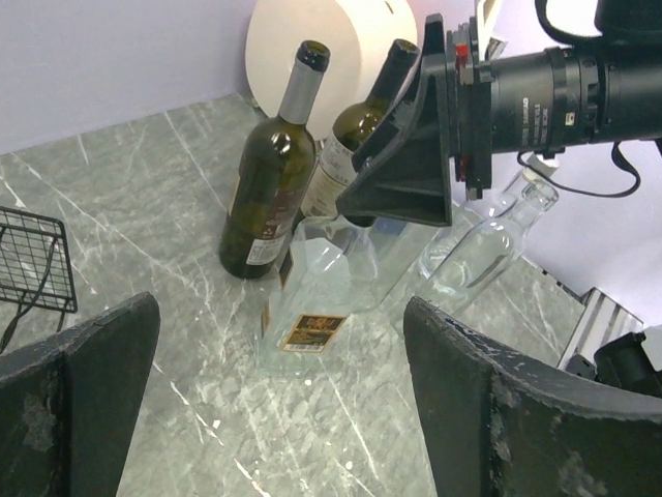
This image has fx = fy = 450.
Side of the bottle at [316, 300] with respect to the end effector: left or right?
Answer: Right, I think.
What is the depth gap between the gripper fingertips and the bottle at [316, 300], along the approach direction only? A rough figure will do.
Answer: Estimated 5 inches.
